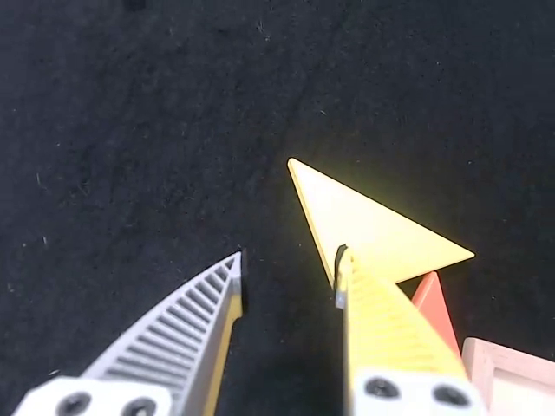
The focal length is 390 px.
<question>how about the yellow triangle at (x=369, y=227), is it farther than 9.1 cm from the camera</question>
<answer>yes</answer>
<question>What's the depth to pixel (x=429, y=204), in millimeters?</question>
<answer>~196 mm</answer>
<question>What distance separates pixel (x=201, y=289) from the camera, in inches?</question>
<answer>~4.5 in</answer>
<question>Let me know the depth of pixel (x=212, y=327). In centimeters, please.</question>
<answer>~9.7 cm</answer>
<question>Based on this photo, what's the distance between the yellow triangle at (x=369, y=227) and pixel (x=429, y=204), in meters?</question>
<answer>~0.044 m</answer>
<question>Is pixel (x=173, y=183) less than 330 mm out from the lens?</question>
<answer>yes</answer>
